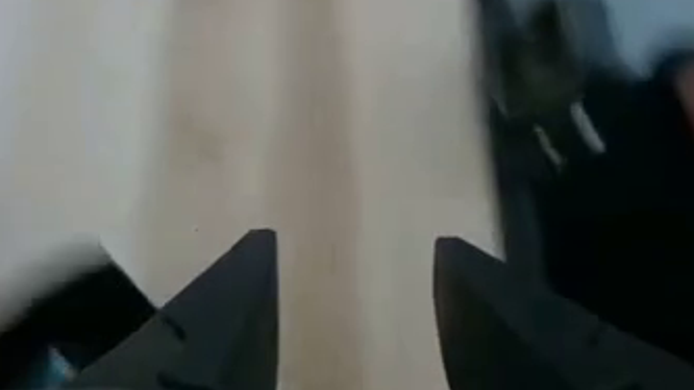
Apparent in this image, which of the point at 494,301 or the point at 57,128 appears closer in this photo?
the point at 494,301

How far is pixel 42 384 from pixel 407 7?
0.877ft

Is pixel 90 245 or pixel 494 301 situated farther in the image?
pixel 90 245

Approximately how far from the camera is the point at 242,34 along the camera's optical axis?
30.1 centimetres

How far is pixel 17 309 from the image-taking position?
21.1 cm

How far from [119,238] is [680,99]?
375 millimetres

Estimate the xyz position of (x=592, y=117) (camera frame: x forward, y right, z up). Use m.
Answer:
(0.440, 0.156, 0.050)

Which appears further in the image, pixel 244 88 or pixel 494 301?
pixel 244 88

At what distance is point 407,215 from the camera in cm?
31.3

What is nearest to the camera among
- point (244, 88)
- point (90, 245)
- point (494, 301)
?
point (494, 301)

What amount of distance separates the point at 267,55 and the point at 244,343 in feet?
0.794

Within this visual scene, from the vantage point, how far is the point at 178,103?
0.270 meters

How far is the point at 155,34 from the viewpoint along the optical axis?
27.6 centimetres

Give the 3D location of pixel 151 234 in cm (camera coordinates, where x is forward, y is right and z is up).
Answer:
(24.4, -7.2, -1.4)

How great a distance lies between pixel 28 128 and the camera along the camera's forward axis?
0.233m

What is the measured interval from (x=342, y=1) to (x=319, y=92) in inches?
2.44

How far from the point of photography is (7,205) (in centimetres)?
22.0

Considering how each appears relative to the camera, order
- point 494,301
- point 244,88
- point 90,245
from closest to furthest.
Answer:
1. point 494,301
2. point 90,245
3. point 244,88

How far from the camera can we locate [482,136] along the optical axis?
36.1cm

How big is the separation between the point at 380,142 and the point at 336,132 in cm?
2.4

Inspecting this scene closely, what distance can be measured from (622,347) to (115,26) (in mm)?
245

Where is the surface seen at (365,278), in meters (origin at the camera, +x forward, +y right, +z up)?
(0.288, 0.007, -0.034)

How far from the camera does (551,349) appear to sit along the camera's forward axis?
0.238 ft
